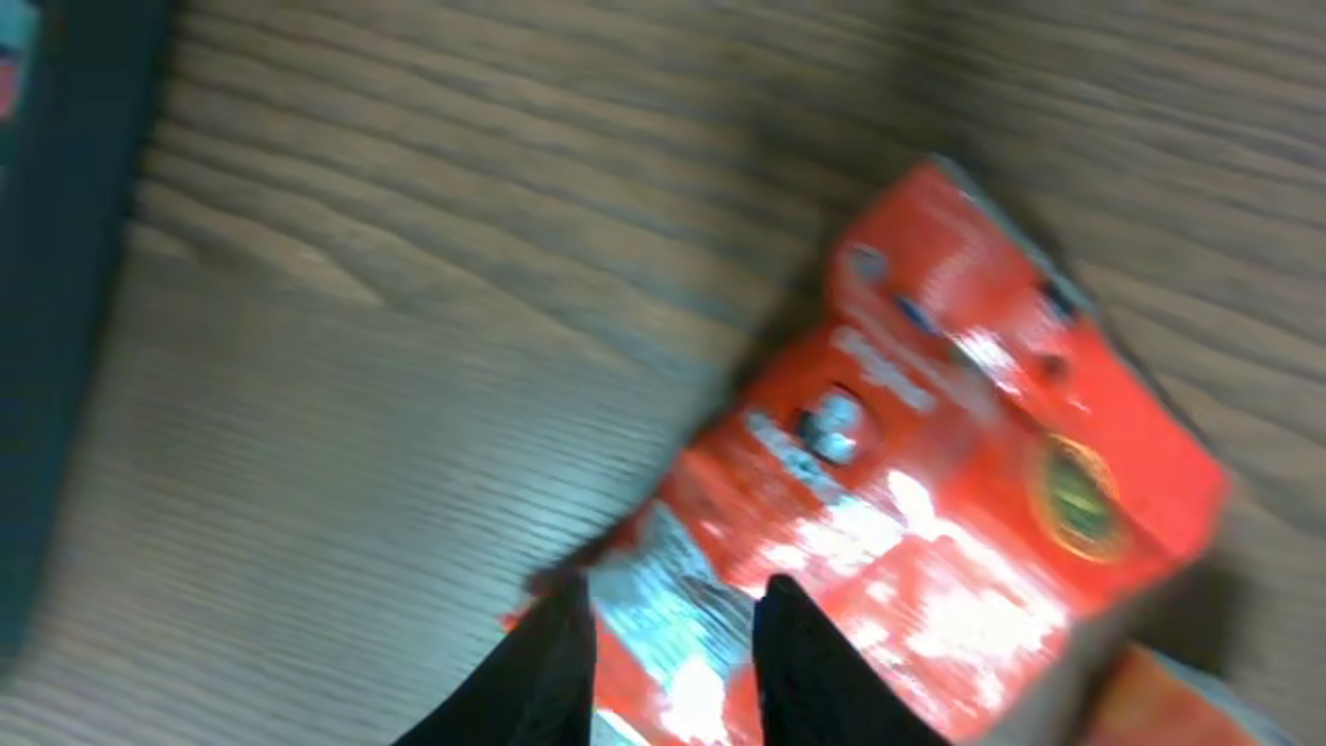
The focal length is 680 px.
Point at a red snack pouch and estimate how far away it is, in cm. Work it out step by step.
Position in the image: (935, 477)
Opposite edges: (737, 404), (1024, 691)
Size in pixels = sqrt((1024 - 737)^2 + (691 - 404)^2) = 406 px
Physical size ≈ 10.1 cm
Distance from the camera = focal length * physical size / size in pixels = 680 * 10.1 / 406 = 16.9 cm
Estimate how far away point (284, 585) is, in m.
0.20
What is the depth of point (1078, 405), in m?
0.16
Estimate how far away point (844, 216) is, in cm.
17.9
